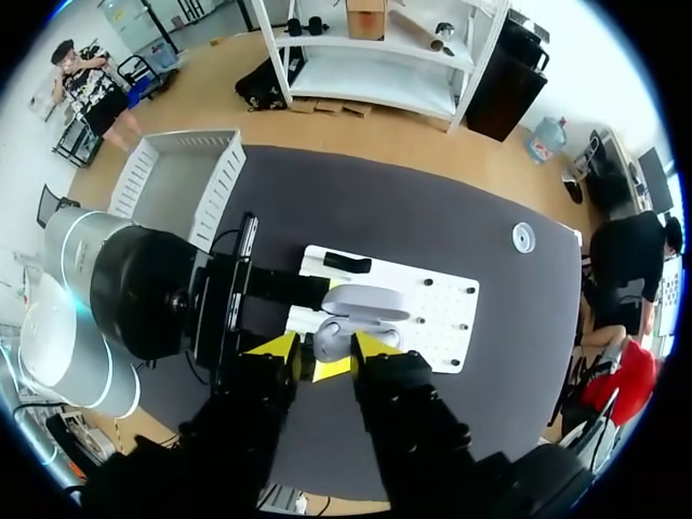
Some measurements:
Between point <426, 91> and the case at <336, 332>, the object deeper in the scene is point <426, 91>.
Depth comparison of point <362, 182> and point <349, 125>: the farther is point <349, 125>.
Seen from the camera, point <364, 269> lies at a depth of 321 mm.
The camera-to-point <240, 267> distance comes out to 135 mm.
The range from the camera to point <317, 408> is 306 mm.
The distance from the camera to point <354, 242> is 364 mm.
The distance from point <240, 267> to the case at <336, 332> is 71 mm.
